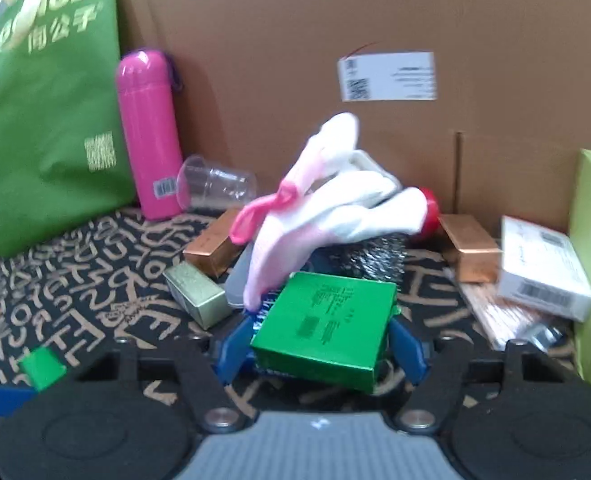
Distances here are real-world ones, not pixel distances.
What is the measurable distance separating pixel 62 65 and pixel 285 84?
1.008 feet

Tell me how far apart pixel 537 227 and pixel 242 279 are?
0.800ft

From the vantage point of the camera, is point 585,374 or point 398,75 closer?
point 585,374

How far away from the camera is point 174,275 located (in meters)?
0.24

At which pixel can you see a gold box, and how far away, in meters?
(197, 292), 0.217 meters

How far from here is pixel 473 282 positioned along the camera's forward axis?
0.21m

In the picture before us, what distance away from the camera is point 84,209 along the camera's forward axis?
390 millimetres

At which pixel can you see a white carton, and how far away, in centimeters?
(543, 270), 16.7 centimeters

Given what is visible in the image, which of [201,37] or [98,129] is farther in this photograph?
[98,129]

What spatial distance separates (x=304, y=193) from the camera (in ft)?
0.61

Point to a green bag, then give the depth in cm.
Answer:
(44, 119), 32.8 cm

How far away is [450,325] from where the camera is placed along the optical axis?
0.618 feet

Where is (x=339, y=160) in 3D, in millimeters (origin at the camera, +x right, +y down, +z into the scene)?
(28, -51, 212)

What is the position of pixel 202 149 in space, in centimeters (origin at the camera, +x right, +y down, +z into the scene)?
(-11.4, -10.9, 38.6)

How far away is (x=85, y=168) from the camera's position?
365 millimetres

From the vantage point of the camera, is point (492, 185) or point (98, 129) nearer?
point (492, 185)

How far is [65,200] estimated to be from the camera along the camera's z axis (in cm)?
37.4

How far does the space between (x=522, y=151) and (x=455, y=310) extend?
0.14 meters

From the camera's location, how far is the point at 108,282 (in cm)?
27.8

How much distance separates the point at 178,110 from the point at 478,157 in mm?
337
